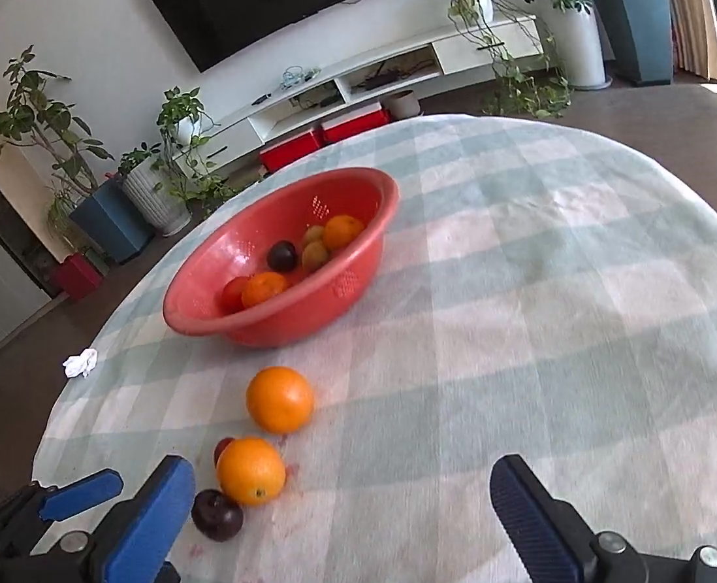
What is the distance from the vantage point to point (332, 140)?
209.6cm

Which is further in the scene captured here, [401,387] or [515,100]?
[515,100]

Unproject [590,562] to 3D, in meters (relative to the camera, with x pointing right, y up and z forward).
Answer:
(0.048, -0.051, 0.056)

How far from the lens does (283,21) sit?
179.6 centimetres

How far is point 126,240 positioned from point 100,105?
3.162 ft

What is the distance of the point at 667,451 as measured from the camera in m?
0.123

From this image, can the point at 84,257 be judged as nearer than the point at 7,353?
Yes

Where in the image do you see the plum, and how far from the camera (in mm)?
[216,515], 169 mm

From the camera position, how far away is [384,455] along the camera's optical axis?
185mm

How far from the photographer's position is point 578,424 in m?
0.154

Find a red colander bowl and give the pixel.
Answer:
[288,321]

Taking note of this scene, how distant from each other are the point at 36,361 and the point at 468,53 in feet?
10.680

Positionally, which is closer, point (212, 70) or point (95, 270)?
point (212, 70)

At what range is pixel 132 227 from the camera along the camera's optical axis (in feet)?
7.683

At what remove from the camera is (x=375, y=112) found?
197.9 cm

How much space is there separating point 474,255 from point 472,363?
0.092 meters

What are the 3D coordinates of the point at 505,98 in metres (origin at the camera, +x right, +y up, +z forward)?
(0.702, 0.950, 1.684)

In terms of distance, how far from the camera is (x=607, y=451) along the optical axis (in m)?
0.138

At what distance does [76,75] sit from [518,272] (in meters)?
2.921
